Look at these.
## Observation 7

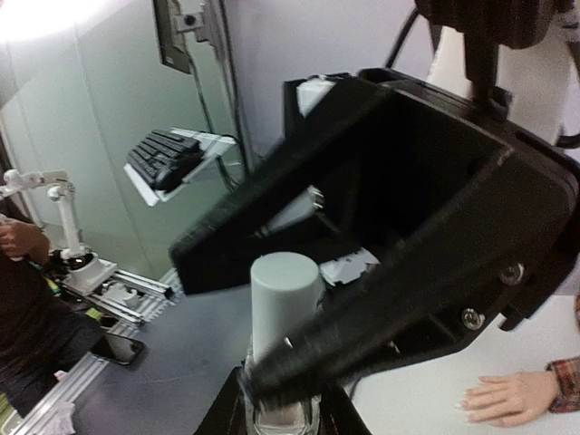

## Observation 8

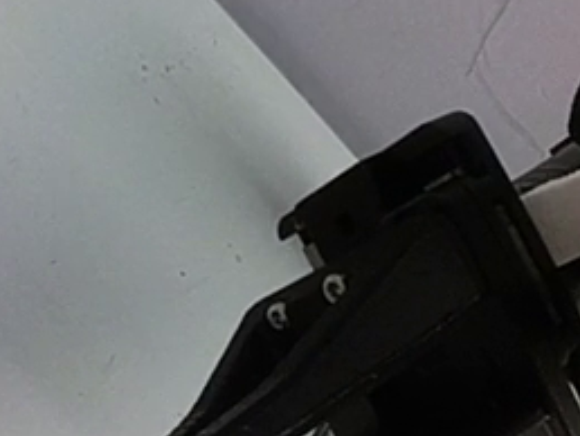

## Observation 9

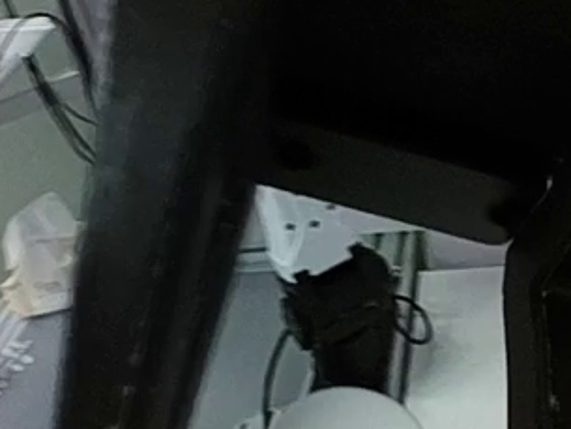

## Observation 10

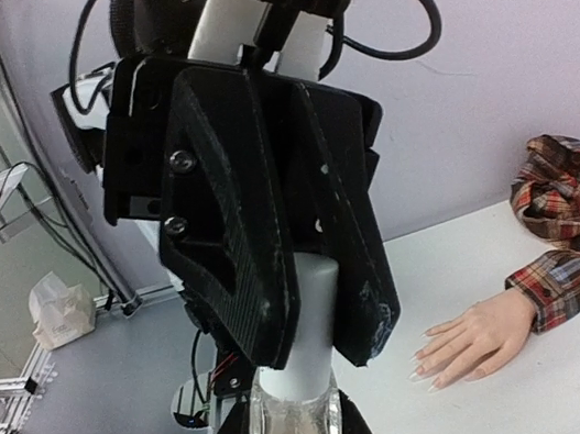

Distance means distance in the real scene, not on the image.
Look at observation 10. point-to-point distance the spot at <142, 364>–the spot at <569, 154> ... 82.5 centimeters
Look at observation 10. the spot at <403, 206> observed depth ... 67.1 centimeters
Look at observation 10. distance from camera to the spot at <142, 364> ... 57.5 centimeters
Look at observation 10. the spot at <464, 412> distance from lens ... 36.0 centimeters
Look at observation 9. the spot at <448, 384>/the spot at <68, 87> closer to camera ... The spot at <448, 384>
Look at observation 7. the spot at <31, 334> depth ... 65.2 centimeters
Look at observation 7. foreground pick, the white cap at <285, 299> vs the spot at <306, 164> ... The white cap at <285, 299>
